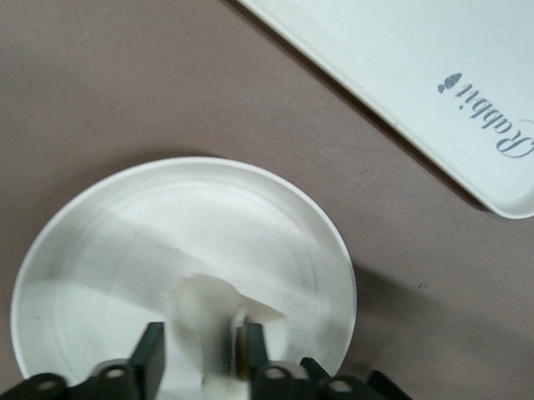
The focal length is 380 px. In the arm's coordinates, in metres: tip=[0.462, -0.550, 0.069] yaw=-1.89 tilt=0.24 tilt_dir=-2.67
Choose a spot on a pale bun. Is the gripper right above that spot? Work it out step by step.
Pale bun: pixel (205, 329)
Going straight down, the gripper lands at: (203, 359)
Error right in the image ~ 0.000 m
Error up in the image ~ 0.019 m
Image right, in the arm's axes = (cos(yaw), sin(yaw)) = (cos(-1.89), sin(-1.89)) = (-0.314, -0.949)
Image up, in the arm's axes = (-sin(yaw), cos(yaw)) = (0.949, -0.314)
Move = error right * image right + error up * image up = 0.000 * (-0.314, -0.949) + 0.019 * (0.949, -0.314) = (0.018, -0.006) m
Target = tip + move = (0.462, -0.550) + (0.018, -0.006) = (0.480, -0.556) m
Length of the move = sqrt(0.018**2 + (-0.006)**2) = 0.019 m
Lined up (within 0.02 m)? 0.019 < 0.02, so yes
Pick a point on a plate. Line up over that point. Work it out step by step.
Plate: pixel (138, 232)
Going straight down, the gripper lands at: (203, 359)
Error right in the image ~ -0.028 m
Error up in the image ~ 0.040 m
Image right, in the arm's axes = (cos(yaw), sin(yaw)) = (cos(-1.89), sin(-1.89)) = (-0.314, -0.949)
Image up, in the arm's axes = (-sin(yaw), cos(yaw)) = (0.949, -0.314)
Move = error right * image right + error up * image up = -0.028 * (-0.314, -0.949) + 0.040 * (0.949, -0.314) = (0.047, 0.014) m
Target = tip + move = (0.462, -0.550) + (0.047, 0.014) = (0.509, -0.536) m
Length of the move = sqrt(0.047**2 + 0.014**2) = 0.049 m
Lined up to begin with (within 0.02 m)? 0.049 >= 0.02, so no
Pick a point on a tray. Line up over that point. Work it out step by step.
Tray: pixel (399, 50)
Going straight down, the gripper lands at: (203, 359)
Error right in the image ~ 0.121 m
Error up in the image ~ 0.138 m
Image right, in the arm's axes = (cos(yaw), sin(yaw)) = (cos(-1.89), sin(-1.89)) = (-0.314, -0.949)
Image up, in the arm's axes = (-sin(yaw), cos(yaw)) = (0.949, -0.314)
Move = error right * image right + error up * image up = 0.121 * (-0.314, -0.949) + 0.138 * (0.949, -0.314) = (0.093, -0.158) m
Target = tip + move = (0.462, -0.550) + (0.093, -0.158) = (0.555, -0.708) m
Length of the move = sqrt(0.093**2 + (-0.158)**2) = 0.183 m
Lined up to begin with (within 0.02 m)? 0.183 >= 0.02, so no
